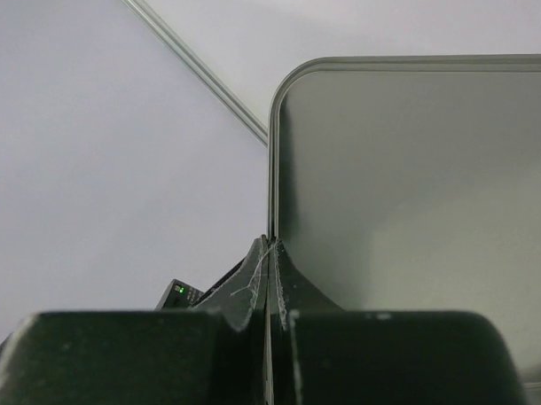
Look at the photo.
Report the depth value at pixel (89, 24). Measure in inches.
~32.6 in
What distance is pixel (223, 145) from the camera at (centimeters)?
~94.0 cm
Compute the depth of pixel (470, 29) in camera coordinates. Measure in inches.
~18.2 in
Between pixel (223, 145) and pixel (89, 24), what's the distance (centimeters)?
~43.1 cm
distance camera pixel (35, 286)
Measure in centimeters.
~72.4 cm
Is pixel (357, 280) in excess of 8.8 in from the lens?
No
